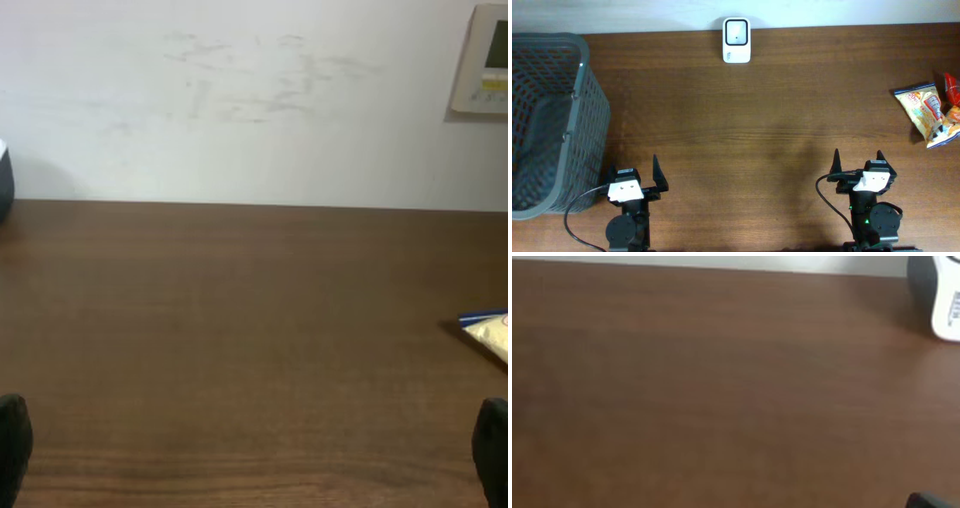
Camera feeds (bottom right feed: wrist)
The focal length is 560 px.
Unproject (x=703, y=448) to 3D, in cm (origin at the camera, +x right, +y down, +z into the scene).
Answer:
(-2.2, 4.3, 37.7)

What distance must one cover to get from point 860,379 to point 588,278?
0.29 meters

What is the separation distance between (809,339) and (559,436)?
241mm

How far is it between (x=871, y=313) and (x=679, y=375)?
0.22 metres

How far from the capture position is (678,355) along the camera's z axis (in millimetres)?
468

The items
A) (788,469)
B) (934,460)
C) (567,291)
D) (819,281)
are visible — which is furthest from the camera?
(819,281)

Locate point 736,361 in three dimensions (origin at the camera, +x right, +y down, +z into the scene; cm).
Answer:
(-0.1, -1.7, 46.9)

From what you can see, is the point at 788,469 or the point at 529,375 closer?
the point at 788,469

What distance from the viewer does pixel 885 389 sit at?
0.46m

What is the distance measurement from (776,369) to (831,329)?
0.299 feet

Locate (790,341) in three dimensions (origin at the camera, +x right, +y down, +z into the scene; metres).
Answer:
(0.045, -0.036, 0.505)

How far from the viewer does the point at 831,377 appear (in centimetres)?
46.4

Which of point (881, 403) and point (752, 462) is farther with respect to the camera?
point (881, 403)

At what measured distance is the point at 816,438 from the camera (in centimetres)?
39.9

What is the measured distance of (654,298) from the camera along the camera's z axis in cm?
54.8

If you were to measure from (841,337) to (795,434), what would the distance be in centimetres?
15.0

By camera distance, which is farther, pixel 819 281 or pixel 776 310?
pixel 819 281

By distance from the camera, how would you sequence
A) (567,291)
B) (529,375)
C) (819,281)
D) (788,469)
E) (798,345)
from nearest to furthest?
1. (788,469)
2. (529,375)
3. (798,345)
4. (567,291)
5. (819,281)

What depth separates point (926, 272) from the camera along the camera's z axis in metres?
0.54

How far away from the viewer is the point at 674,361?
1.509 feet

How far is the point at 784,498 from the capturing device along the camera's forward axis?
0.35m

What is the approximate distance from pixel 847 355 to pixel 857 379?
3.5cm

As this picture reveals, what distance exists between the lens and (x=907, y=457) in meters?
0.40
